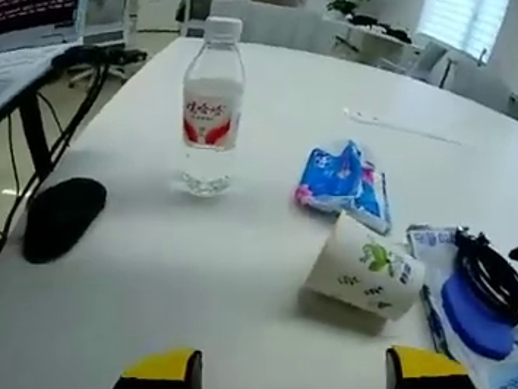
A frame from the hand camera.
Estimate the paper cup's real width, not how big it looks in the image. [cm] 5.5cm
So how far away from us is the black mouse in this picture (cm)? 21.6cm
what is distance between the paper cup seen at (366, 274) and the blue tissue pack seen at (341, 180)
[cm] 17.6cm
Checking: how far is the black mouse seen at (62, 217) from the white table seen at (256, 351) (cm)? 20.2cm
